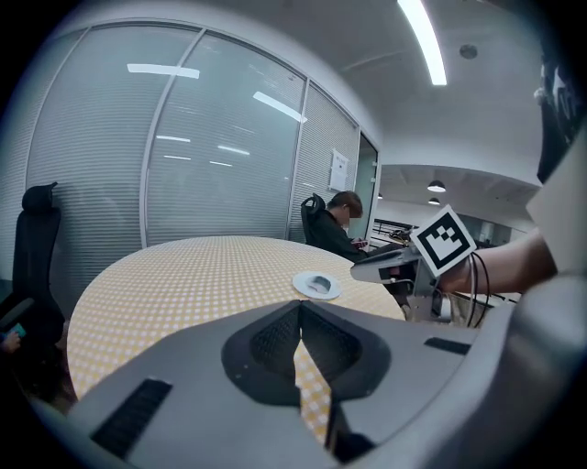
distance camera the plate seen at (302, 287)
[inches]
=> 14.9 inches
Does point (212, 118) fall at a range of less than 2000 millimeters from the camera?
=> Yes
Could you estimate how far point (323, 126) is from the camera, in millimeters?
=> 1253 millimeters
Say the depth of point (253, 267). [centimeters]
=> 47.7 centimeters
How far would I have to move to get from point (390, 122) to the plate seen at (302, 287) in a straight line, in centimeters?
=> 356.7 centimeters
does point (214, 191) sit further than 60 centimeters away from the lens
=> Yes
